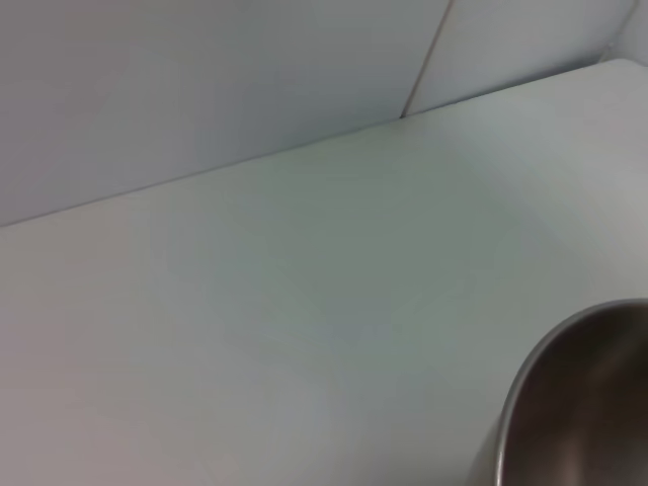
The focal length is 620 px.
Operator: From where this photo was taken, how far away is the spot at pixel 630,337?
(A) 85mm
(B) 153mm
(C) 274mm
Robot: C
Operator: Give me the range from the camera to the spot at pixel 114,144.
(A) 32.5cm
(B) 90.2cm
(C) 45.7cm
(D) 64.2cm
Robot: A
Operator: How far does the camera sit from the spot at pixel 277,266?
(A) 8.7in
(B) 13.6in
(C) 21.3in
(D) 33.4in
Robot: B
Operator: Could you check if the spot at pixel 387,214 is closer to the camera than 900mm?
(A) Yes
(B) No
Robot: A
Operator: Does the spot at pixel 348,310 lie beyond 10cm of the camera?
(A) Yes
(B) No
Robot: A
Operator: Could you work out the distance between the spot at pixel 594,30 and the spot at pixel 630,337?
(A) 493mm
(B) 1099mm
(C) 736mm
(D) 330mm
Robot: A
